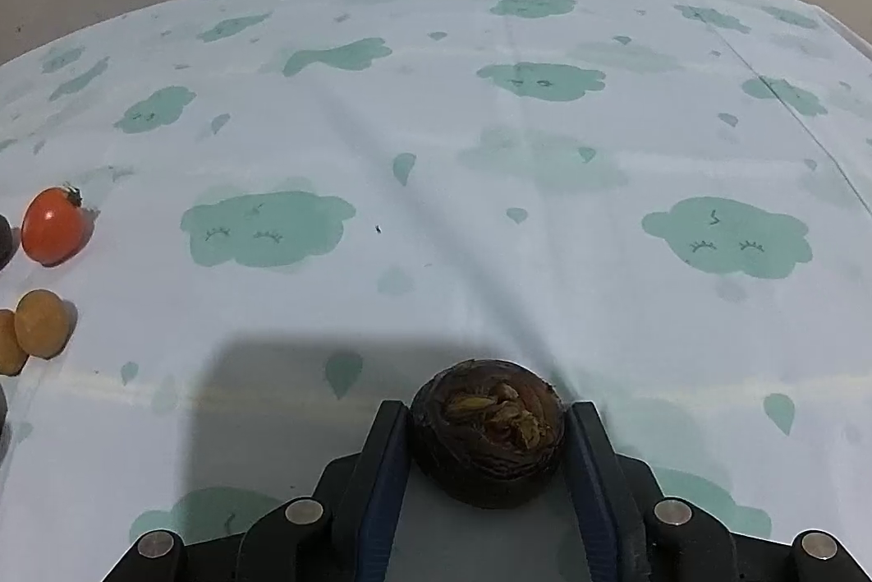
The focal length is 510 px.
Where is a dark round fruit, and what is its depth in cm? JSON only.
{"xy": [488, 423], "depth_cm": 10.8}
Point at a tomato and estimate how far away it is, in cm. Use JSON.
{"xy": [54, 227], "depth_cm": 15.6}
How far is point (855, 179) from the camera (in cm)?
20.4
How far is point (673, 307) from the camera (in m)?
0.154
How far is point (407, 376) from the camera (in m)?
0.139
